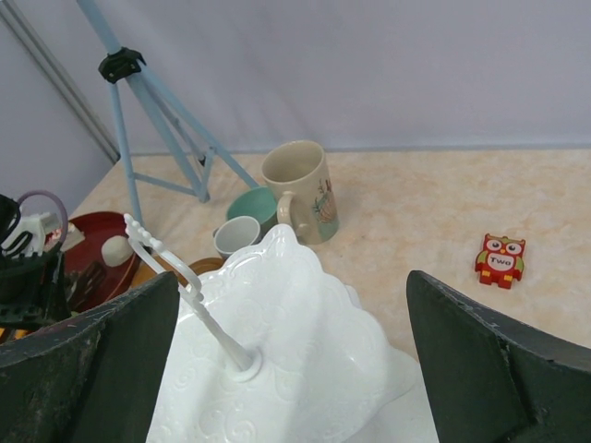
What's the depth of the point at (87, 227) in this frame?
It's about 80.8 centimetres away.
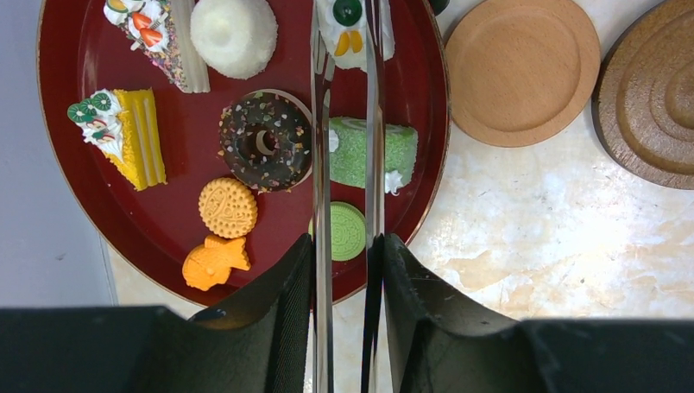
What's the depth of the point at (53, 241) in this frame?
It's about 35.7 centimetres away.
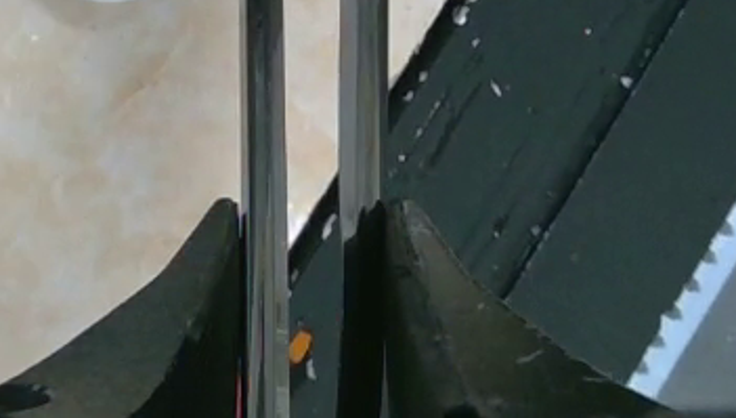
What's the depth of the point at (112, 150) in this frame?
It's about 26.0 centimetres away.
